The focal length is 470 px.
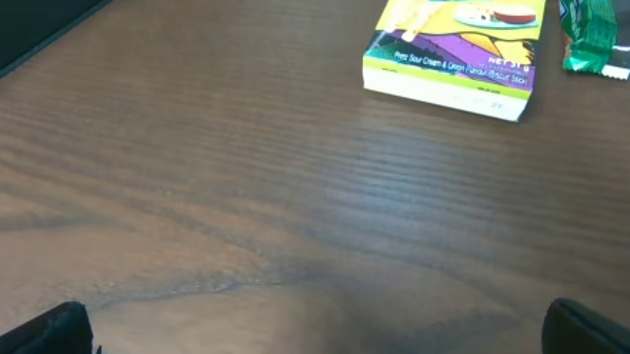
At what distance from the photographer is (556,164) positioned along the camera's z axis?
0.704 feet

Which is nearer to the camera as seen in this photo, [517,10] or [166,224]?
[166,224]

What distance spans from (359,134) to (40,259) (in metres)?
0.157

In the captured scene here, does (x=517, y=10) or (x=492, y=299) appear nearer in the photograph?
(x=492, y=299)

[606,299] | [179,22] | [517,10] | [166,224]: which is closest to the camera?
[606,299]

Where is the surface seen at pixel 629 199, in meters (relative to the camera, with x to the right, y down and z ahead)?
(0.139, 0.010, 0.204)

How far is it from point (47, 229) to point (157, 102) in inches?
3.27

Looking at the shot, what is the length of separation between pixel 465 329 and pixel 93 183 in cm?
18.0

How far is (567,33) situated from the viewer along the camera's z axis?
0.248 meters

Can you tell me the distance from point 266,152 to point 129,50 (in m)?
0.113

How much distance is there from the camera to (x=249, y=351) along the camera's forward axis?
0.181 meters

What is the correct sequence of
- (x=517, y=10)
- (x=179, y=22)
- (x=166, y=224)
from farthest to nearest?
(x=179, y=22) → (x=517, y=10) → (x=166, y=224)

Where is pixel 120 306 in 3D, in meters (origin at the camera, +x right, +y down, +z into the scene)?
(-0.081, 0.054, 0.193)

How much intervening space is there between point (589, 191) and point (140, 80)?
23.3 centimetres

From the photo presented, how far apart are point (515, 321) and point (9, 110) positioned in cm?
27.1

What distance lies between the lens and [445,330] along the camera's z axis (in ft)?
0.593

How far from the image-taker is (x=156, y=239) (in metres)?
0.207

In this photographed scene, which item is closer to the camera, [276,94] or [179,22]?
[276,94]

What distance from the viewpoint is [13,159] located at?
0.234 m

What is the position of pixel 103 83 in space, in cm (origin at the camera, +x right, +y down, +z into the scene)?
(-11.9, -5.3, 25.7)

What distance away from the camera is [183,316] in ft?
0.621

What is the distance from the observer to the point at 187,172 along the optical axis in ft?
0.735

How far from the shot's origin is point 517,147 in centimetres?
22.1
